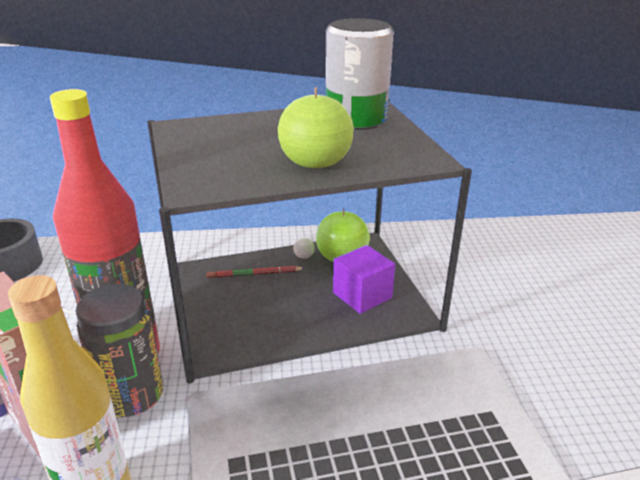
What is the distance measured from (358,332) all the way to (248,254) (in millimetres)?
219

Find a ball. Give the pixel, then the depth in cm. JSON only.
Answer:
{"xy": [304, 248], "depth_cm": 81.1}

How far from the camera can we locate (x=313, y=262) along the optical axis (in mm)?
822

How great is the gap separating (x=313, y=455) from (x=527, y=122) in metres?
3.223

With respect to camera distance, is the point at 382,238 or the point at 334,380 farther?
the point at 382,238

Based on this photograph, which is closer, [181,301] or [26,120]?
[181,301]

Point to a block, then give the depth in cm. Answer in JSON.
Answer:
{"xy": [363, 278], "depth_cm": 70.2}

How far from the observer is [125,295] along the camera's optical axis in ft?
1.860

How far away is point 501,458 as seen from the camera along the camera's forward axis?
54.8 cm

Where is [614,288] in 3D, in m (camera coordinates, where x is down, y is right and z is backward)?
(0.064, 0.391, -0.789)

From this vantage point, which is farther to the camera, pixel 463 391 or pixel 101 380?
pixel 463 391

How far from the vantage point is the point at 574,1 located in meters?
3.382

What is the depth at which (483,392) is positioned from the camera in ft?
2.022

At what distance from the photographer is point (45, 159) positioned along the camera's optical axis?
2.945 m

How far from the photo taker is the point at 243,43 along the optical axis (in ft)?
13.567

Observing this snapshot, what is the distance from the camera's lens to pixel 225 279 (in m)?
0.787

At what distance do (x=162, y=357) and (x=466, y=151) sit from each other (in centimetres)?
263.1

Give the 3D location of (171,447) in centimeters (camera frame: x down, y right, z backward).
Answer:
(19.9, -14.2, -57.0)

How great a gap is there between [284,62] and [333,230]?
139.96 inches
